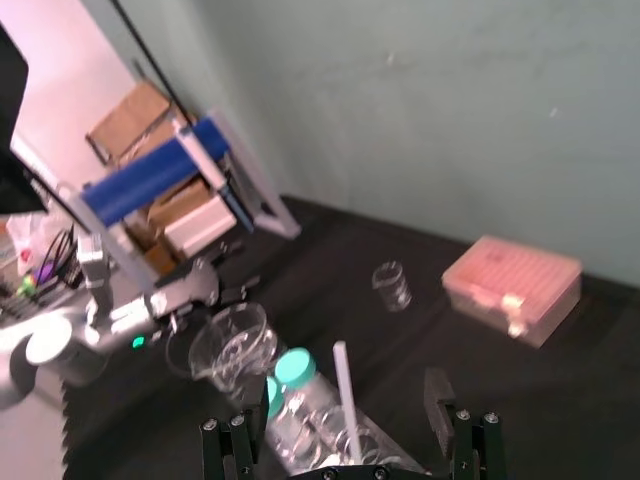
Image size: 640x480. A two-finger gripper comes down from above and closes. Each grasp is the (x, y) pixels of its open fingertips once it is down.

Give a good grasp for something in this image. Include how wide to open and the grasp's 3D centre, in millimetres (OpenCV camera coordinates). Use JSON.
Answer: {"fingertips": [[372, 298], [415, 281]], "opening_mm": 61, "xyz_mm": [93, 59, 528]}

